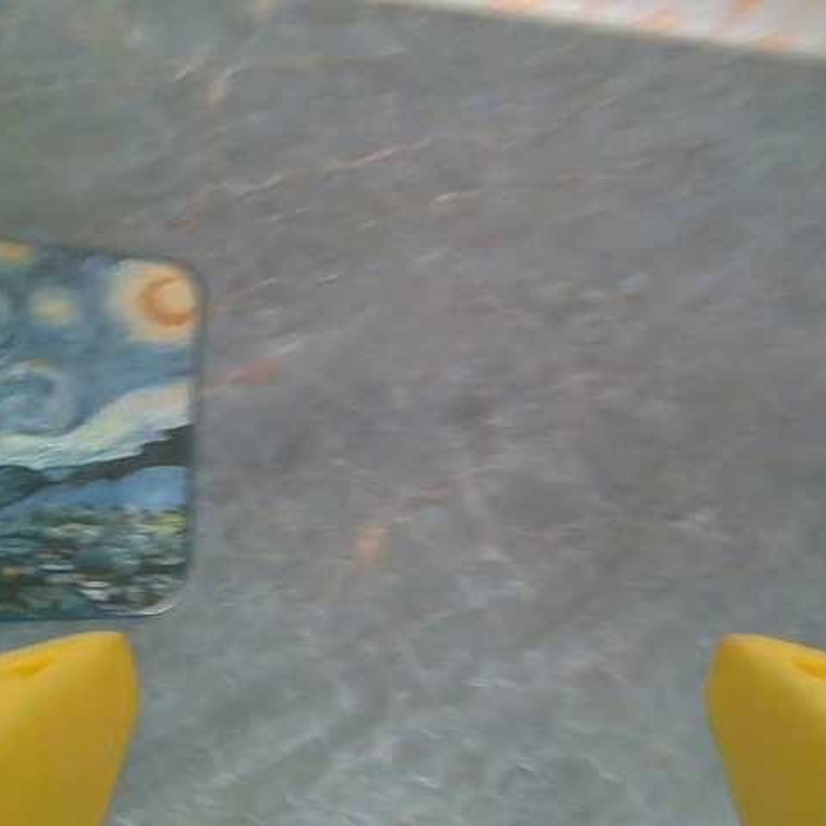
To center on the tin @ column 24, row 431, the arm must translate left.
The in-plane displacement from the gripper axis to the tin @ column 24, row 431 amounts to 129 mm to the left and 28 mm down.
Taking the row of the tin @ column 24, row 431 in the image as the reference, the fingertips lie below it.
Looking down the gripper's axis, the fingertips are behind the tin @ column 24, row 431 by 123 mm.
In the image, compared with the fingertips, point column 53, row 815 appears lower.
